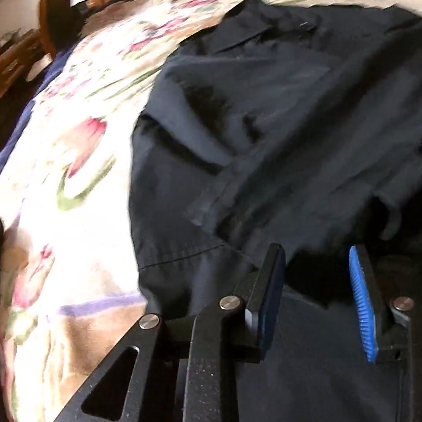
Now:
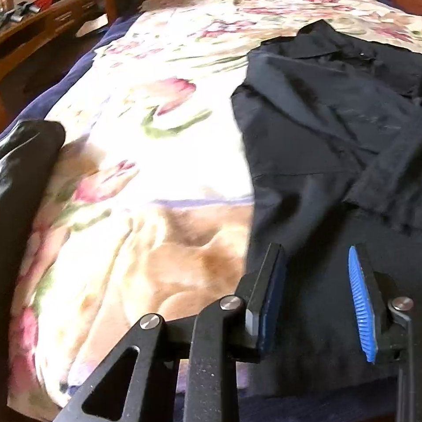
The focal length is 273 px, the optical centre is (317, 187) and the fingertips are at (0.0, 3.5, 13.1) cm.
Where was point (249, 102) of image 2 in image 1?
[142, 142]
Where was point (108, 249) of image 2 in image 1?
[38, 371]
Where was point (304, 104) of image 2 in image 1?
[205, 127]
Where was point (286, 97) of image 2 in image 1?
[184, 122]
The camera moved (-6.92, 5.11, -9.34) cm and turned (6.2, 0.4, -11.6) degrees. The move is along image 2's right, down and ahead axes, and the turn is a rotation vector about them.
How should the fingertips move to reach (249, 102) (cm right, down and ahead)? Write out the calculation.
Match in image 1: (142, 142)
Lens distortion: too large to triangulate
Depth by eye ≈ 30.4 cm
Right of the camera ≈ -8.0 cm
Down from the camera ≈ -10.0 cm
Offset = (right, down, depth) − fingertips = (-8.0, -10.0, 30.4) − (0.0, 3.5, 13.1) = (-8.0, -13.5, 17.3) cm
Would closing now pinch that exact spot? no
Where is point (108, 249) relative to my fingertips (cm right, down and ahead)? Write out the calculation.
Match in image 1: (38, 371)
Lens distortion: too large to triangulate
Depth by eye ≈ 15.3 cm
Right of the camera ≈ -15.3 cm
Down from the camera ≈ 4.5 cm
Offset = (right, down, depth) − fingertips = (-15.3, 4.5, 15.3) − (0.0, 3.5, 13.1) = (-15.3, 1.0, 2.2) cm
Would closing now pinch that exact spot? no
